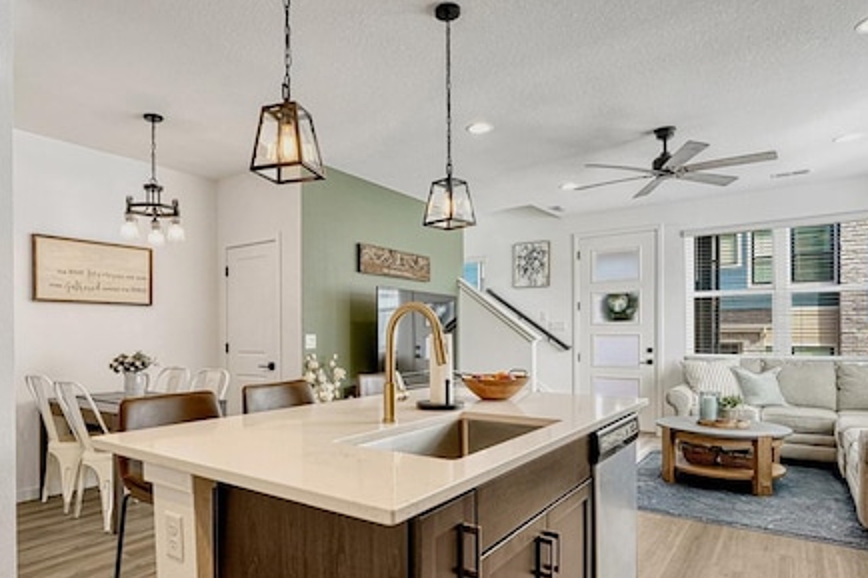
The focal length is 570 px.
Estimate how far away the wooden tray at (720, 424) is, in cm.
421.5
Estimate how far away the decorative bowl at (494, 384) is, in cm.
242.2
